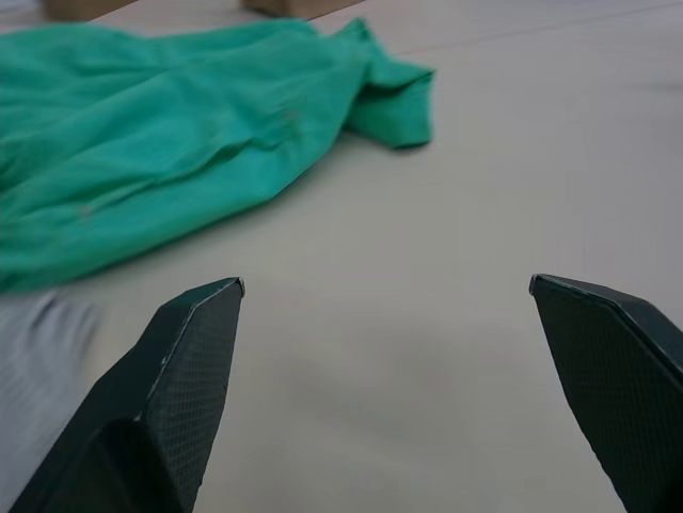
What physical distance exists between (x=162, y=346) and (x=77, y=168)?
0.721ft

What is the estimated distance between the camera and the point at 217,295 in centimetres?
8.4

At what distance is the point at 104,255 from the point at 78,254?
0.012 metres

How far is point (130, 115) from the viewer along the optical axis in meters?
0.270

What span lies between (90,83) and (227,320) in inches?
12.26

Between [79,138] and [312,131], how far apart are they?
141 millimetres

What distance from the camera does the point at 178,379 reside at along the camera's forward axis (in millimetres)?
64

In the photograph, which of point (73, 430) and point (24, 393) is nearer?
point (73, 430)

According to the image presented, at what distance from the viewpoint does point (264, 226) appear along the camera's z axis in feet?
0.719

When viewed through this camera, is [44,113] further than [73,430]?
Yes

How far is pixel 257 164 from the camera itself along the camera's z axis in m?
0.250

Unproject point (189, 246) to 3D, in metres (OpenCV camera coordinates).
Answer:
(-0.075, -0.005, 0.210)

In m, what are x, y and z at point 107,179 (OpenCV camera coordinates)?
(-0.131, -0.043, 0.236)

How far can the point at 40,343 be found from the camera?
163 millimetres

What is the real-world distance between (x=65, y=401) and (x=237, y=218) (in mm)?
113

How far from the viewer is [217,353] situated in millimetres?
82

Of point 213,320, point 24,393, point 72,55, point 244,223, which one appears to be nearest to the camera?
point 213,320

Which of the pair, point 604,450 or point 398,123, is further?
point 398,123

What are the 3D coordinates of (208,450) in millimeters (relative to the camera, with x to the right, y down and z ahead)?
(-23, 34, 74)

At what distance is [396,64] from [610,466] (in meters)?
0.274

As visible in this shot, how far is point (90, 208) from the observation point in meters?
0.223

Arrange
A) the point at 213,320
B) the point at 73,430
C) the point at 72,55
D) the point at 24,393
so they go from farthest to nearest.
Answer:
the point at 72,55 → the point at 24,393 → the point at 213,320 → the point at 73,430

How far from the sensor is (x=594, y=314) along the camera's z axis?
0.076m
